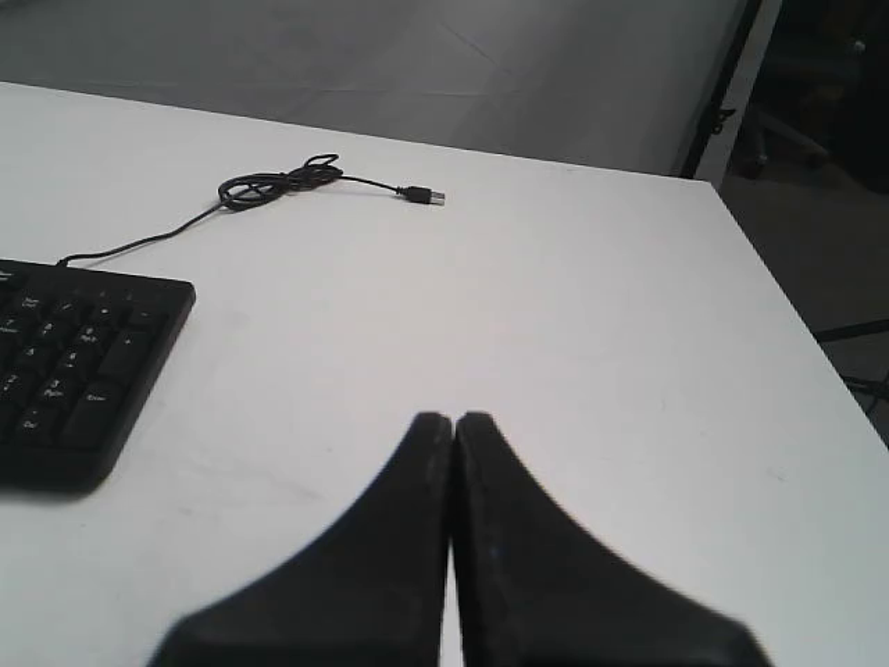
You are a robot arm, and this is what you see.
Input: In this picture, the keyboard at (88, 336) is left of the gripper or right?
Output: Should be left.
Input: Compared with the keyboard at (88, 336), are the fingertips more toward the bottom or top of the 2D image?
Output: The fingertips are closer to the bottom edge than the keyboard at (88, 336).
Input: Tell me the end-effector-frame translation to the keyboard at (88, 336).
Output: Move 17.3cm left, 5.9cm down and 21.1cm forward.
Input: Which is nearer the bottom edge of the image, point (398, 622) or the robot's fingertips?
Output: Point (398, 622) is nearer the bottom of the image than the robot's fingertips.
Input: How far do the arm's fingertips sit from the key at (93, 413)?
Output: About 24.0cm from the key at (93, 413).
